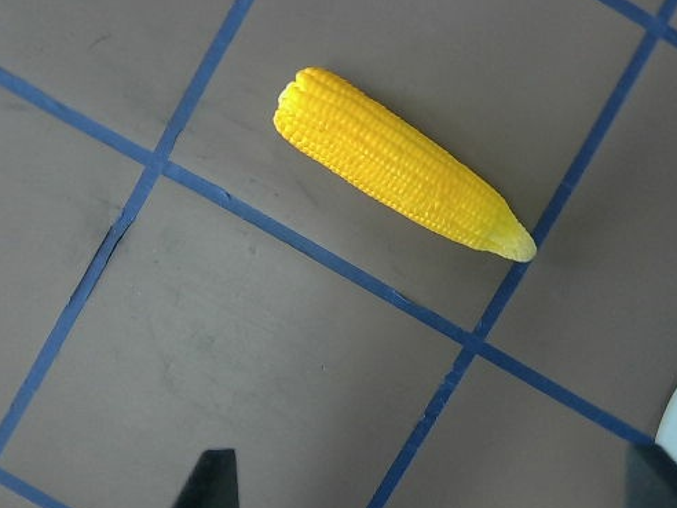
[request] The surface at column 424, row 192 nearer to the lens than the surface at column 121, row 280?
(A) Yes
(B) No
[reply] A
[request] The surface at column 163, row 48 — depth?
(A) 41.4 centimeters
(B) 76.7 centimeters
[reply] A
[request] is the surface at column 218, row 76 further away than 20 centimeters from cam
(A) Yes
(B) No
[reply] A
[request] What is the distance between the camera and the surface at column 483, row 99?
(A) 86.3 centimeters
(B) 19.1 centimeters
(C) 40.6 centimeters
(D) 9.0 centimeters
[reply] C
